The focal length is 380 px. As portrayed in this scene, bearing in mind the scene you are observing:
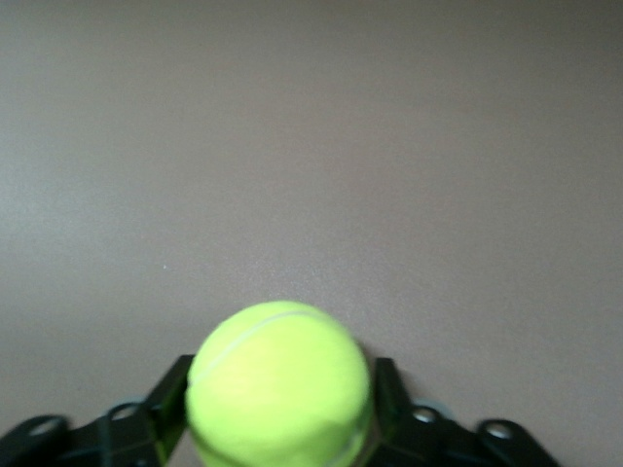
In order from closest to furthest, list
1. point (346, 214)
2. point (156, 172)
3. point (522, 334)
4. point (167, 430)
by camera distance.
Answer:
point (167, 430) < point (522, 334) < point (346, 214) < point (156, 172)

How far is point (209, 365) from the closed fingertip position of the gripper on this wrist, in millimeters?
49

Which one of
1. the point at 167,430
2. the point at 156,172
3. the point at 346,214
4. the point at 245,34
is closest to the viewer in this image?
the point at 167,430

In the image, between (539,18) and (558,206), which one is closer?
(558,206)

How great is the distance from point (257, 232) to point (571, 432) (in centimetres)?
15.7

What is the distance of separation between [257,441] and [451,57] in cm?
21.0

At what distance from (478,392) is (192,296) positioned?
140 millimetres

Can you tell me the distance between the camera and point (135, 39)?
28.8cm

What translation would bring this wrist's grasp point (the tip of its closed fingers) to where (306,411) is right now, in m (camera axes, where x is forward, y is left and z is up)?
(-0.050, -0.008, 0.006)

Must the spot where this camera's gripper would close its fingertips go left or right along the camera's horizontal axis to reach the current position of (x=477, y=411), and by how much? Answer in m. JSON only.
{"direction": "right", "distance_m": 0.075}

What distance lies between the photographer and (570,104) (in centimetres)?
18.2

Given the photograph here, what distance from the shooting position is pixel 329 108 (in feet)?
0.72

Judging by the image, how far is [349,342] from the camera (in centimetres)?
13.4

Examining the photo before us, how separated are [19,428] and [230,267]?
0.11 metres

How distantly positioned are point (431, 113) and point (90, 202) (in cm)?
21.3

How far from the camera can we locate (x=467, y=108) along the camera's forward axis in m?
0.20

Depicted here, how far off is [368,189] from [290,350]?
3.92 inches

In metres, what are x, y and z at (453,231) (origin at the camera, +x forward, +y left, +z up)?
(0.174, -0.064, 0.002)

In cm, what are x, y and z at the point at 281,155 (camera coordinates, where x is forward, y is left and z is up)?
(21.4, 1.8, 4.5)

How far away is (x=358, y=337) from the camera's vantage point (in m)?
0.17

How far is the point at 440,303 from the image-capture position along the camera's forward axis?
0.16 metres

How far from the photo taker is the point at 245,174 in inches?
8.47

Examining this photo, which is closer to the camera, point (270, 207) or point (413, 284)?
point (413, 284)

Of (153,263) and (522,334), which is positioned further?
(153,263)

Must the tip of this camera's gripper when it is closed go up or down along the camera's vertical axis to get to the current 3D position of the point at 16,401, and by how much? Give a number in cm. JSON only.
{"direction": "down", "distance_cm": 2.8}

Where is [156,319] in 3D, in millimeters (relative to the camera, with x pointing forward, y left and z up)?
(195, 82, -44)

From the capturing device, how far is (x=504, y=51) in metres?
0.20
